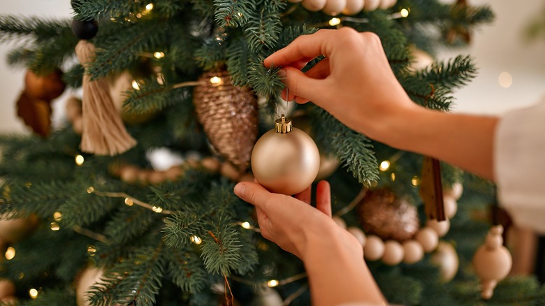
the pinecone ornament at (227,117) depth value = 45.7 centimetres
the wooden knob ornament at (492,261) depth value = 56.7 centimetres
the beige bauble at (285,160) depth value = 39.5 centimetres
